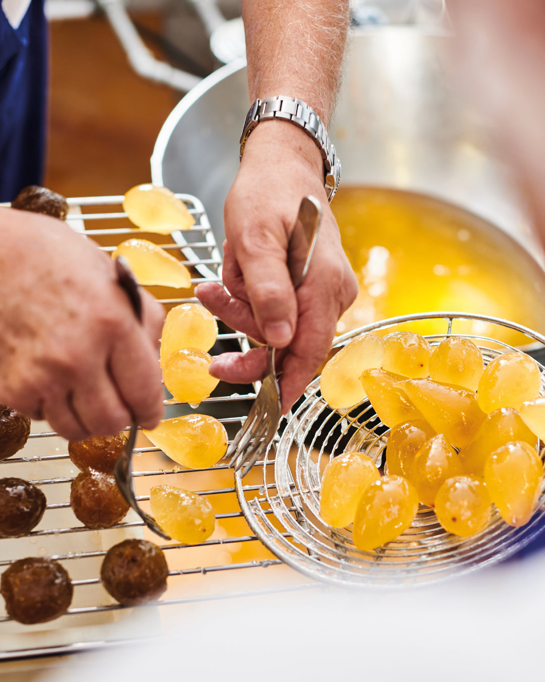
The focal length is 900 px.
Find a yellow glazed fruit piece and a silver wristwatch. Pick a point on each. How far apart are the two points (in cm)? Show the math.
Yellow glazed fruit piece: at (191, 440), depth ~ 54.6 cm
Silver wristwatch: at (302, 122), depth ~ 59.5 cm
Offset across the image ~ 21.6 cm
Depth offset = 59.5 - 54.6 = 4.9 cm
Total distance = sqrt(offset across the image**2 + depth offset**2) = sqrt(21.6**2 + 4.9**2) = 22.1 cm
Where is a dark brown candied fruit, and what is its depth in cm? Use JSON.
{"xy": [134, 572], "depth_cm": 49.1}
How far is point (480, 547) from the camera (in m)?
0.506
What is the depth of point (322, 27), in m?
0.652
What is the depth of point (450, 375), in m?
0.577
